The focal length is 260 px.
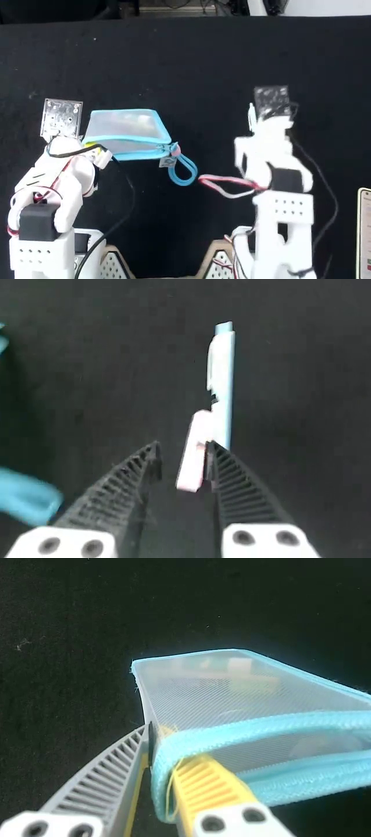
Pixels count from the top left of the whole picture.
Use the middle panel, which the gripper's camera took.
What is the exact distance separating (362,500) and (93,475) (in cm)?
21.6

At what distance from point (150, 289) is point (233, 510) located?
0.22 m

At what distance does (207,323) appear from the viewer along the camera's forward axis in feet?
0.79

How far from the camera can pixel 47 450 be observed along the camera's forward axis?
0.716 feet

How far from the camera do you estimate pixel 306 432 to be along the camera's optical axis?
220mm

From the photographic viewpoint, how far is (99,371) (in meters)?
0.23

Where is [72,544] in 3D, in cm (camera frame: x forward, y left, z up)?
(7.2, 3.0, -3.5)

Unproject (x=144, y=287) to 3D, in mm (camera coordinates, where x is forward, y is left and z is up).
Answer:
(247, 35, 120)

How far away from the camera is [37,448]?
219mm

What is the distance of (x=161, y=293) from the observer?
24.6cm

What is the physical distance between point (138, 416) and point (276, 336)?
0.14m

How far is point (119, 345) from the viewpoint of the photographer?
0.24 metres

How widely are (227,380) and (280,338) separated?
0.208 ft

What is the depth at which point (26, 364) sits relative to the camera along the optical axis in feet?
0.76
